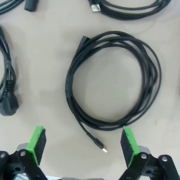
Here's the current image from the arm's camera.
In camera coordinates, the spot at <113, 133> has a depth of 25.6 centimeters.
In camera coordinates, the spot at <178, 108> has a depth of 24.2 centimeters.
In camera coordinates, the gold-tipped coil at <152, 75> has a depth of 22.1 centimeters.
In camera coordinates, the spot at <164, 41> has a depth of 21.1 centimeters.
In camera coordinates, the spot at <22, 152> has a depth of 8.8 centimeters.
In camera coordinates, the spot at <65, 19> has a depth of 20.5 centimeters.
